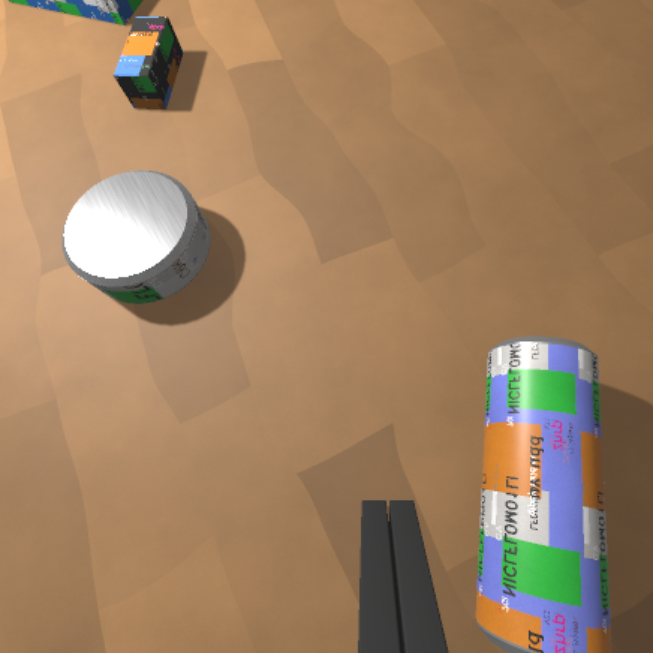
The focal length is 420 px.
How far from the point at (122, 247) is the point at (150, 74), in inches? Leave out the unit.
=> 5.9
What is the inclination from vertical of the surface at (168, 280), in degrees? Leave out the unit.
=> 0
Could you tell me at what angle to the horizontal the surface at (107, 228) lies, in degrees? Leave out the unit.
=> 0
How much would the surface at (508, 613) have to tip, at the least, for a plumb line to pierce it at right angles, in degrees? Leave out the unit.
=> 46
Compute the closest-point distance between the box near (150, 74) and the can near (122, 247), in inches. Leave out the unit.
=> 3.4
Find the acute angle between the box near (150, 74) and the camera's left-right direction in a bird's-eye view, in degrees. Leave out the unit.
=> 85
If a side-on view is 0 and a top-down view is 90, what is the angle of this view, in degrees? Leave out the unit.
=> 70
